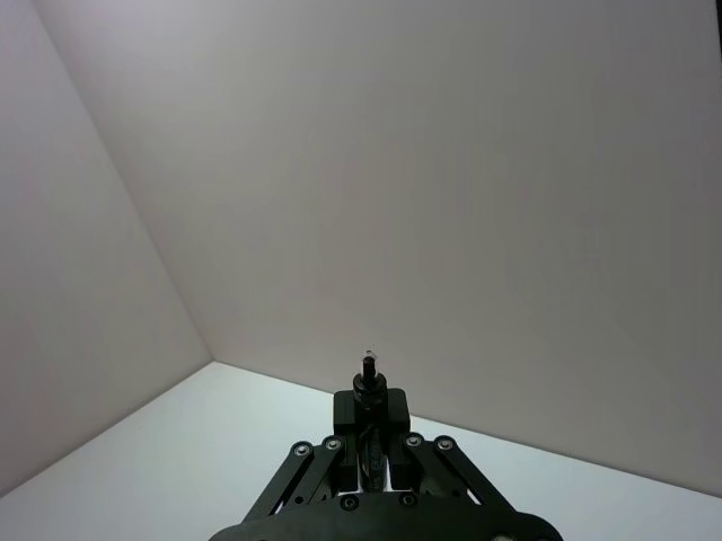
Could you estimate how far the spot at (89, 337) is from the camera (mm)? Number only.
816
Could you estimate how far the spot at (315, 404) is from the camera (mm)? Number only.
688
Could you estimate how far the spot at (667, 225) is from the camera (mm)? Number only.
300
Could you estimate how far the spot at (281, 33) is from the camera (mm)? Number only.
444
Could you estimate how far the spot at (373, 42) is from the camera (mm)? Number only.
381
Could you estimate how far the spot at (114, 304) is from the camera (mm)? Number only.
842
